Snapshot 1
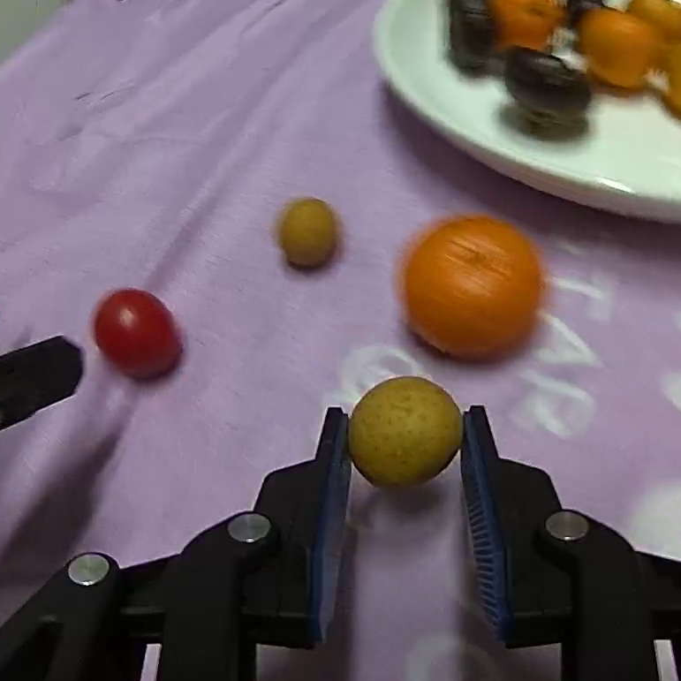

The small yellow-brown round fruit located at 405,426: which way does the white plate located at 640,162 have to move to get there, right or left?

left

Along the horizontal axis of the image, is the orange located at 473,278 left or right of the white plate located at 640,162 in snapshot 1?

left

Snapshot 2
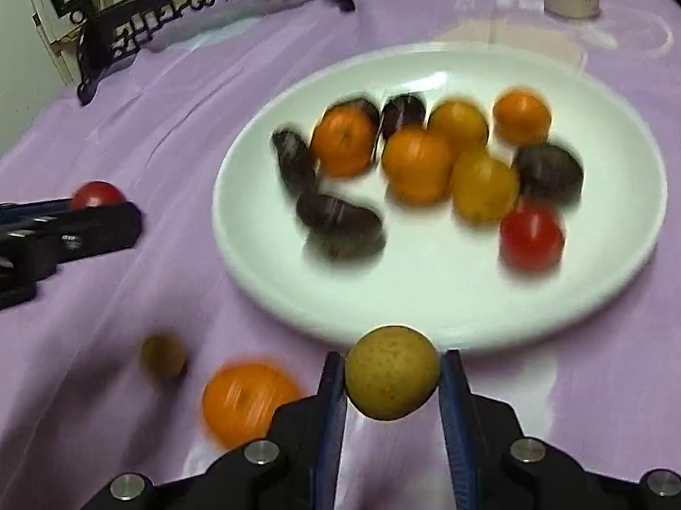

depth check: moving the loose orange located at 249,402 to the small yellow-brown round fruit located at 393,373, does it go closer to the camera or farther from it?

closer

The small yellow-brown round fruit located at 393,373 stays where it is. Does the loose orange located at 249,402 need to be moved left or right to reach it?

right

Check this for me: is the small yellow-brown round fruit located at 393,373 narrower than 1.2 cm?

no

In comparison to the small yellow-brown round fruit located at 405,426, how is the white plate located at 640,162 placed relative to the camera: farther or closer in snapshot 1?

farther

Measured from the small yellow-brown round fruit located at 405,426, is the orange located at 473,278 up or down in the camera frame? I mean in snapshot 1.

up

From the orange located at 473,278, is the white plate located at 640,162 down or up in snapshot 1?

up

